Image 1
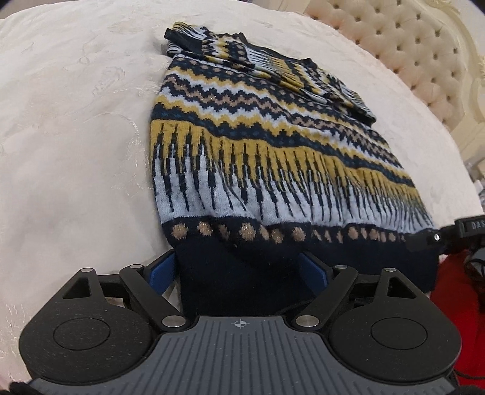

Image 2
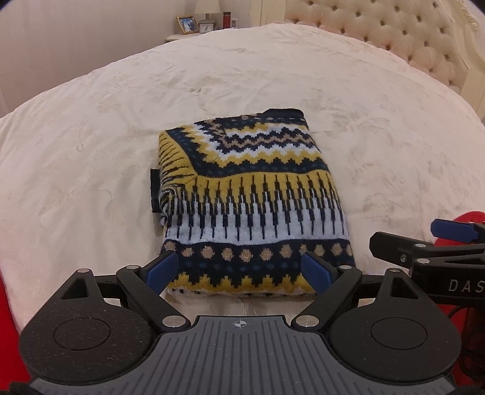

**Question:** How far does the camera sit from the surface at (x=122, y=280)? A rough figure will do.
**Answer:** 80 mm.

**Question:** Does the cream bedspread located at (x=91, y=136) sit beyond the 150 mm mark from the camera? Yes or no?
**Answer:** Yes.

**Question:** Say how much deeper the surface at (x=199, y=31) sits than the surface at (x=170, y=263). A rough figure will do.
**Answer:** 1206 mm.

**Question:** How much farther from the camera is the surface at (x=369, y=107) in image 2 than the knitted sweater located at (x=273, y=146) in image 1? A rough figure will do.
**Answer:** 215 mm.

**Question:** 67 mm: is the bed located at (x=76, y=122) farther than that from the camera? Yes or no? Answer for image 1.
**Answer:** Yes.

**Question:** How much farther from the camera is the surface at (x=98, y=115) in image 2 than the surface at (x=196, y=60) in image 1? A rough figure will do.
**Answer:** 69 mm.

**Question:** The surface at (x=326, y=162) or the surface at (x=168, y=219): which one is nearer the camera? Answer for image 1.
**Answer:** The surface at (x=168, y=219).

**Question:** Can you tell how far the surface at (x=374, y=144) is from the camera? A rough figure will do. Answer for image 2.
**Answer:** 315 mm.

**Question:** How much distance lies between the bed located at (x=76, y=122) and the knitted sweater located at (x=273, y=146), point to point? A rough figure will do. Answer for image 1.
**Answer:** 179 mm.

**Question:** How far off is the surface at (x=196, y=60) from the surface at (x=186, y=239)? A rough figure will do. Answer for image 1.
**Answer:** 242 mm.

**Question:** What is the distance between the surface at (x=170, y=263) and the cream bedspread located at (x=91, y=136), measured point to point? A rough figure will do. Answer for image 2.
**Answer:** 279 mm.

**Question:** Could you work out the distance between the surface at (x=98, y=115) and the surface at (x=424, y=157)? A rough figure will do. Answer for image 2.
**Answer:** 611 mm.

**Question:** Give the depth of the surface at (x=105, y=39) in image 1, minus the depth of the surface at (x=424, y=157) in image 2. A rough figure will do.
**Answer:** -98 mm.

